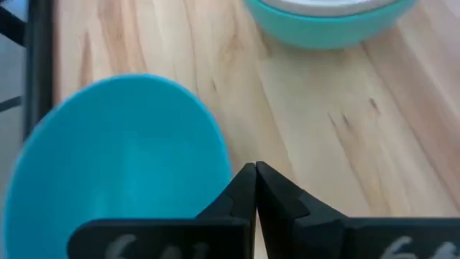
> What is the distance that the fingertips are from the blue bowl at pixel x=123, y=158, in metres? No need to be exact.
My estimate: 0.13 metres.
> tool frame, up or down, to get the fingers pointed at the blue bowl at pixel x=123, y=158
Shift down.
